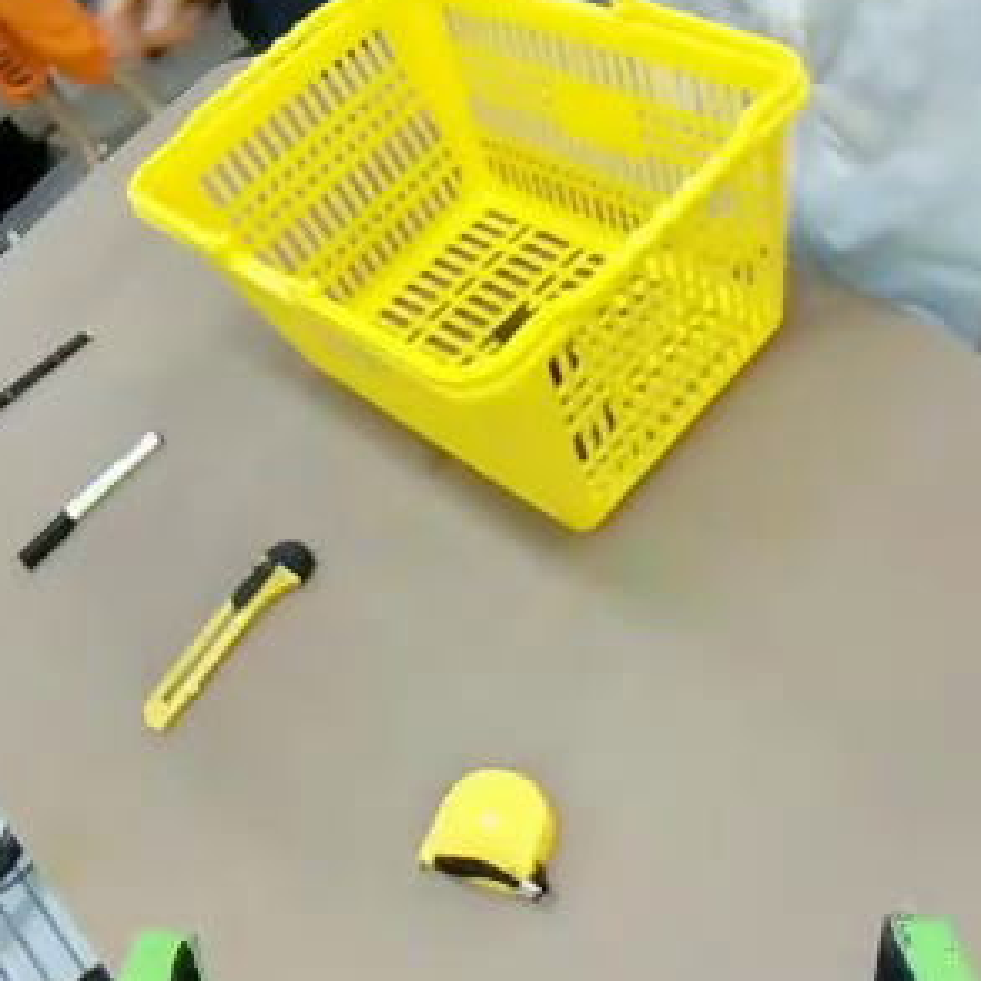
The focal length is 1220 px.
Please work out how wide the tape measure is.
Something like 6.1cm.
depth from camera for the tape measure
Maybe 58.7cm.
